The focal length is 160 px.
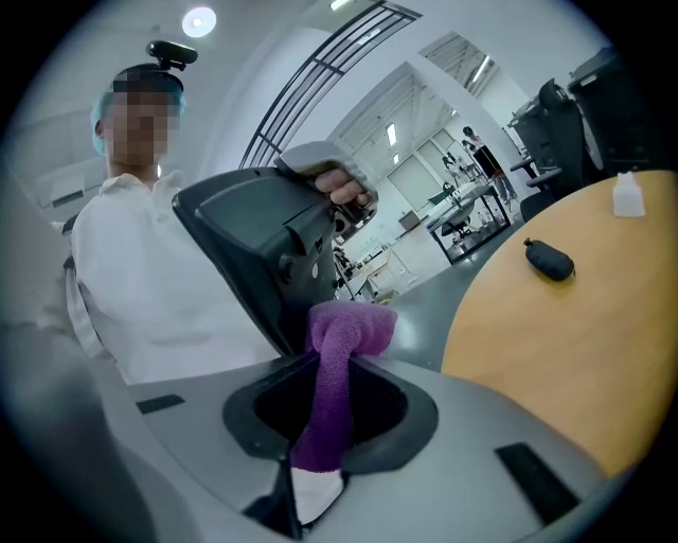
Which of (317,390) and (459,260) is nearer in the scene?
(317,390)

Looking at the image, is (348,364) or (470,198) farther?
(470,198)

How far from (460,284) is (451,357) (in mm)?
1550

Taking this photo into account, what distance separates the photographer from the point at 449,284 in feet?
5.26

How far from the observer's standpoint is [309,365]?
0.09 metres

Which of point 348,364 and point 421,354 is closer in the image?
point 348,364

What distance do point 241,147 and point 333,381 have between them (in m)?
3.79

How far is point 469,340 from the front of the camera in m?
0.31

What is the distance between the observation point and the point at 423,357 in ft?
3.77

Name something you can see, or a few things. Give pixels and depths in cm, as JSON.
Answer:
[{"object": "purple cloth", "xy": [344, 335], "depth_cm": 10.0}]

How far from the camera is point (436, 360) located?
1028 mm

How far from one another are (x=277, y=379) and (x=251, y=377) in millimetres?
13

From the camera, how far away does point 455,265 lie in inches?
70.94

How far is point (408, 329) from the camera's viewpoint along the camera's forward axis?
1.60 metres

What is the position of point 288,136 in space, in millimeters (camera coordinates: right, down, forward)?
(-708, -2125, 1960)

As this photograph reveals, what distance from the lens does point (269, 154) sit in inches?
88.32

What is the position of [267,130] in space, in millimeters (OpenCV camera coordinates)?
(-1102, -2352, 1984)

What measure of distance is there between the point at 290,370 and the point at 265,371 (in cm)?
1.3
